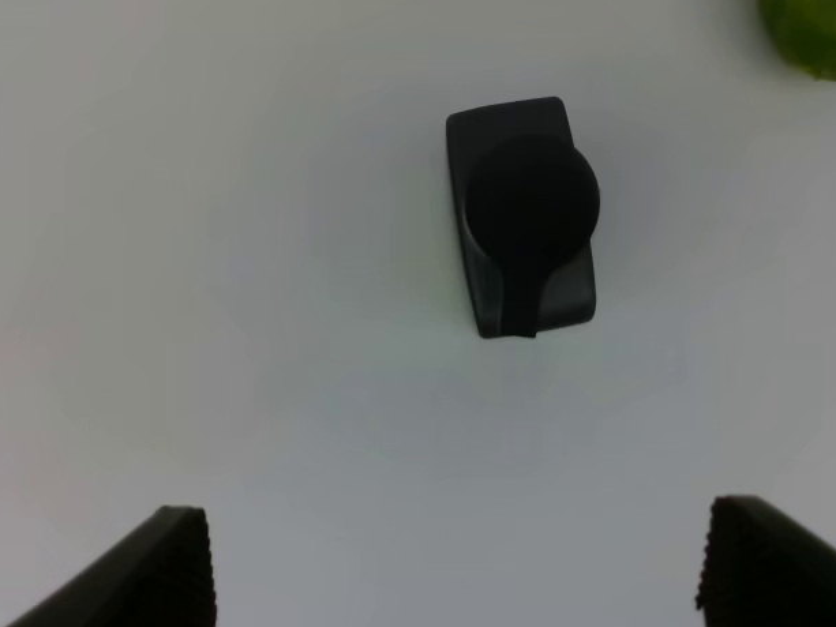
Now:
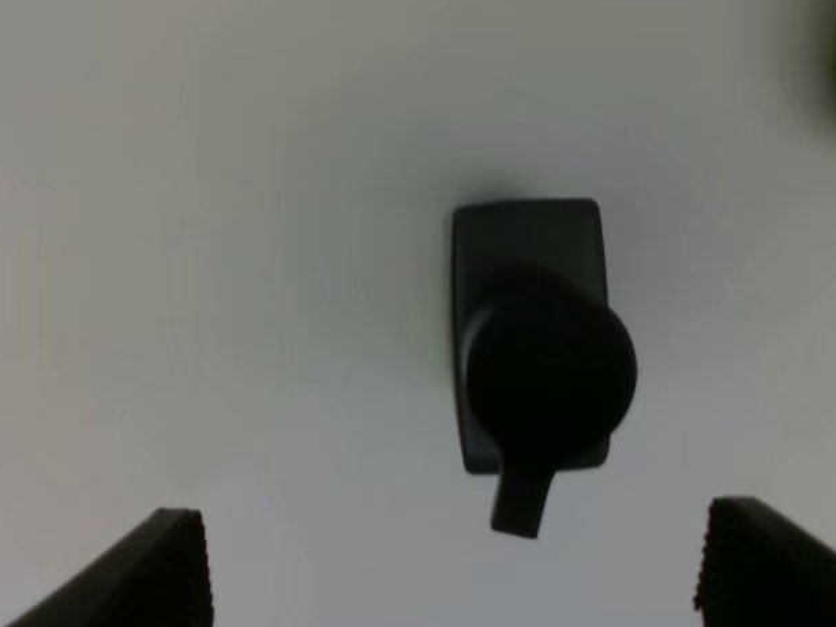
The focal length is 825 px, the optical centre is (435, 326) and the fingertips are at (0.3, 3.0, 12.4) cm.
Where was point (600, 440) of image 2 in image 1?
[583, 251]
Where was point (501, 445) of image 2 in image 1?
[499, 263]
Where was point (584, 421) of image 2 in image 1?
[565, 223]
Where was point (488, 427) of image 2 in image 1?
[486, 247]
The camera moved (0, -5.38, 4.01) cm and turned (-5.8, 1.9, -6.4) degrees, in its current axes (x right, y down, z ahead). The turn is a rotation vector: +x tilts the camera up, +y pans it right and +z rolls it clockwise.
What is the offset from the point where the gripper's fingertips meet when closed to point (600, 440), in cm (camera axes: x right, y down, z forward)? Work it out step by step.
Same point in image 1: (583, 251)
Lens distortion: small
Corrected for the turn = (583, 251) rotated by (5.8, -1.9, 6.4) degrees = (569, 182)
Shift in y = 182 − 440 = -258 px
Pixels from centre = 182 − 326 = -144 px
Depth = (focal length × move down − pixels from centre × move ahead) ÷ shift = (825 × (-5.38) − (-144) × 4.01) ÷ (-258) = (-4438.5 − (-577.44)) ÷ (-258) = -3861.06 ÷ (-258) = 15.0 cm
Right of the camera = (x − centre x) × depth ÷ focal length = (600 − 435) × 15.0 ÷ 825 = 3.0 cm
Down from the camera = (y − centre y) × depth ÷ focal length = (440 − 326) × 15.0 ÷ 825 = 2.1 cm
From the fingertips = (right, down, depth) − fingertips = (3.0, 2.1, 15.0) − (0.3, 3.0, 12.4) = (2.7, -0.9, 2.6) cm
Between the fingers? no
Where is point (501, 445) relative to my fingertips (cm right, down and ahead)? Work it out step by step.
Same point in image 1: (499, 263)
Lens distortion: small
Corrected for the turn = (499, 263) rotated by (5.8, -1.9, 6.4) degrees = (484, 185)
Shift in y = 185 − 445 = -260 px
Pixels from centre = 185 − 326 = -141 px
Depth = (focal length × move down − pixels from centre × move ahead) ÷ shift = (825 × (-5.38) − (-141) × 4.01) ÷ (-260) = (-4438.5 − (-565.41)) ÷ (-260) = -3873.09 ÷ (-260) = 14.9 cm
Right of the camera = (x − centre x) × depth ÷ focal length = (501 − 435) × 14.9 ÷ 825 = 1.2 cm
Down from the camera = (y − centre y) × depth ÷ focal length = (445 − 326) × 14.9 ÷ 825 = 2.1 cm
From the fingertips = (right, down, depth) − fingertips = (1.2, 2.1, 14.9) − (0.3, 3.0, 12.4) = (0.9, -0.9, 2.5) cm
Between the fingers? no
